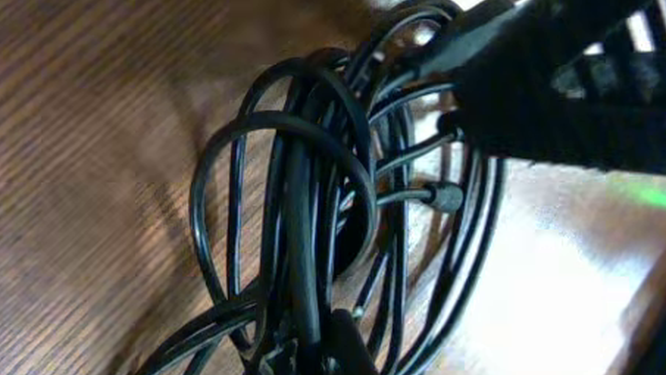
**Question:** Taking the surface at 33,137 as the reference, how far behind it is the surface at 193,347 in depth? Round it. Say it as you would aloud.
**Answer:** Two centimetres

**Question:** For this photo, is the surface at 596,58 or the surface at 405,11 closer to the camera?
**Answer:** The surface at 596,58

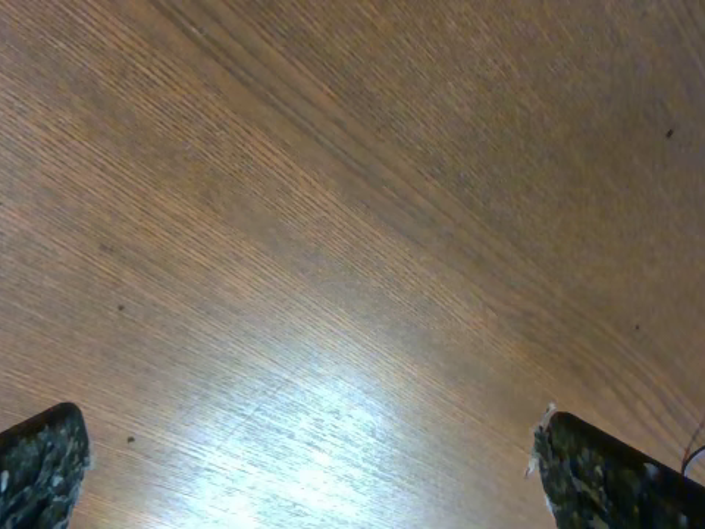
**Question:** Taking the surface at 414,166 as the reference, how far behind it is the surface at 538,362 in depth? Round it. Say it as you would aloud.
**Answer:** Eight centimetres

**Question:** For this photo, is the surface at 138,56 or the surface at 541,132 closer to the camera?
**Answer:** The surface at 138,56

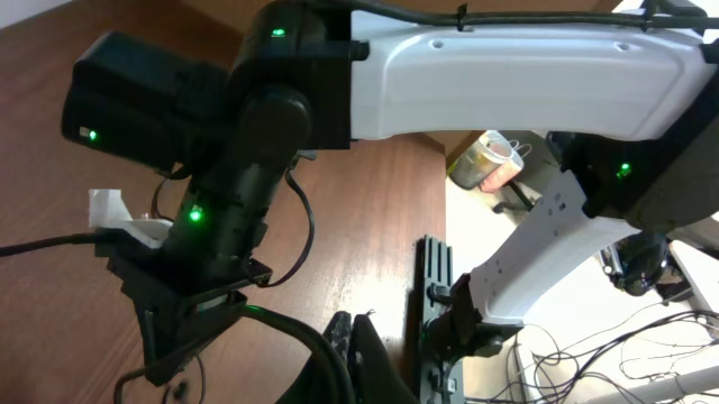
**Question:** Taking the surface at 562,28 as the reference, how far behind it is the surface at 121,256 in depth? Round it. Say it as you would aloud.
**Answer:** Three centimetres

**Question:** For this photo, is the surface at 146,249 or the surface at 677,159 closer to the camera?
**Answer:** The surface at 677,159

